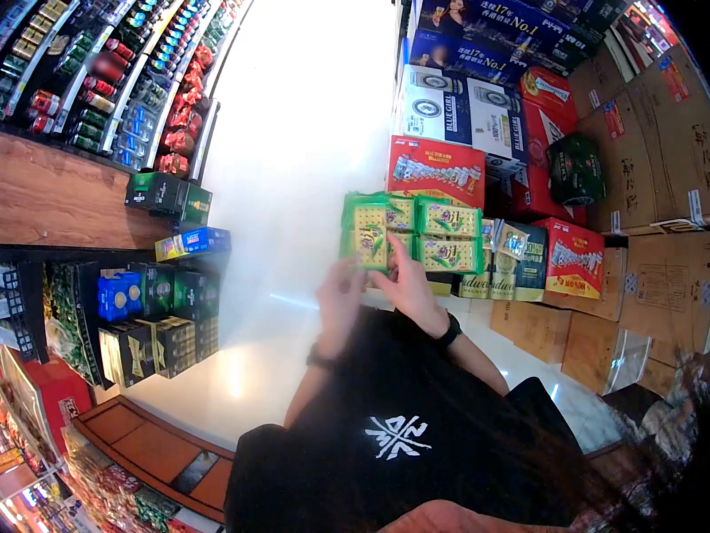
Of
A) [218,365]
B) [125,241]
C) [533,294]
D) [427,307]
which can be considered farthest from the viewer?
[218,365]

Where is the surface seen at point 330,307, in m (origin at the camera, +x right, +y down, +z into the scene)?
(-0.040, 0.068, 0.455)

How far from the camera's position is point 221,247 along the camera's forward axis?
1.439 metres

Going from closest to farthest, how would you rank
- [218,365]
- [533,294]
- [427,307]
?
[427,307] < [533,294] < [218,365]

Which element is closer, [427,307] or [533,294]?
[427,307]

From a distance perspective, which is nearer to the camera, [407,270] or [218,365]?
[407,270]

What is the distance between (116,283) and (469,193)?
53.62 inches

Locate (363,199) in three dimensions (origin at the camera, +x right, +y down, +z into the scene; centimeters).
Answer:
(1.6, -12.1, 48.6)

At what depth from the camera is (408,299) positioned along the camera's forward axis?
42.1 centimetres

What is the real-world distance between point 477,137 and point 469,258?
43.7 cm

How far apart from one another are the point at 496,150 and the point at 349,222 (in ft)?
1.768

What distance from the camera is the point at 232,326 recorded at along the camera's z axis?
1548mm

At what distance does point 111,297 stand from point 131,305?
133 millimetres

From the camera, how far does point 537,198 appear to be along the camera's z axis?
0.706 meters

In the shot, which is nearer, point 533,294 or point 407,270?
point 407,270

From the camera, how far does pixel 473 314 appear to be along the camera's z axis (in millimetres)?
1406

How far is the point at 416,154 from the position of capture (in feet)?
2.231

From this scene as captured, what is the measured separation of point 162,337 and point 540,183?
5.426 feet

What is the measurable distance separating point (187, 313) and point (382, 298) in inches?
50.34

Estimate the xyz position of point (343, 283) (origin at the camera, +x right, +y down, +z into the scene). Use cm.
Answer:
(-1.9, 2.9, 45.7)

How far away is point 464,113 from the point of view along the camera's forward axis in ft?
2.226

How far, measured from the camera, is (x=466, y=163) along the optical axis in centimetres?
68.1

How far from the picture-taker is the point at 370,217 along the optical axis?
0.474 meters
